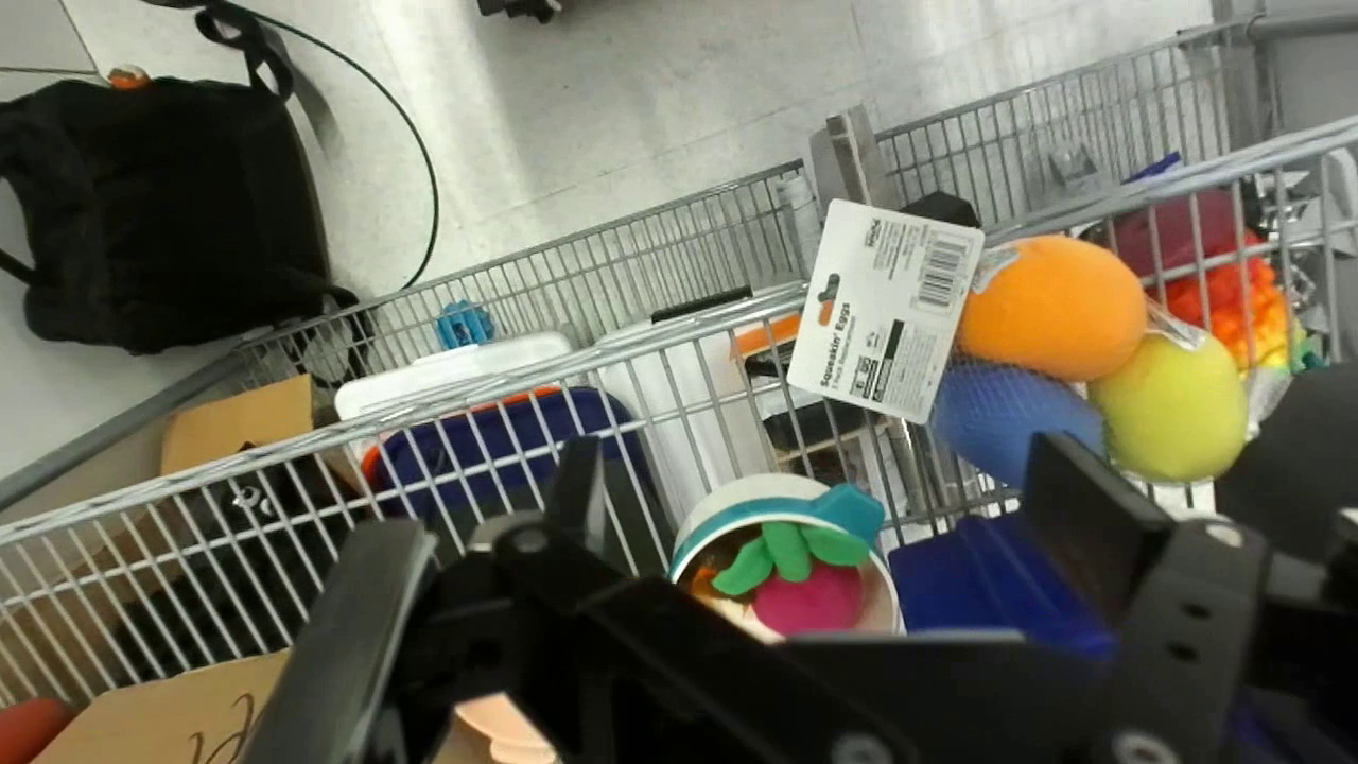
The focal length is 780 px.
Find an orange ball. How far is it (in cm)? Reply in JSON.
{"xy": [1054, 319], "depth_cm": 35.7}
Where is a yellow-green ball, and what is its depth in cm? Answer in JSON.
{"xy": [1171, 399], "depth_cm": 36.4}
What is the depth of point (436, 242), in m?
1.203
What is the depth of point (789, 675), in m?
0.078
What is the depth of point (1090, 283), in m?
0.357
